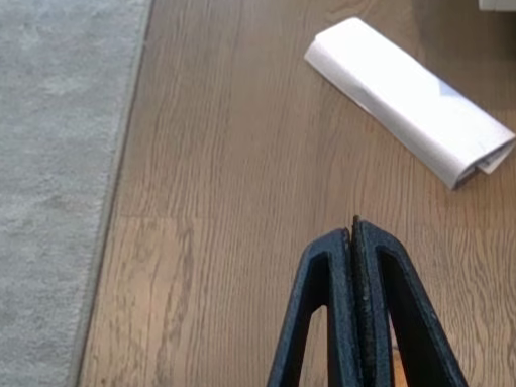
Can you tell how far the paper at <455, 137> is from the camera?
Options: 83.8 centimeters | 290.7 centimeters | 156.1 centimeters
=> 83.8 centimeters
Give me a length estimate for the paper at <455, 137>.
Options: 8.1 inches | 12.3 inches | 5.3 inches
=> 12.3 inches
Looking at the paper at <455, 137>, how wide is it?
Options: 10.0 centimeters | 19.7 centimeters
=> 10.0 centimeters
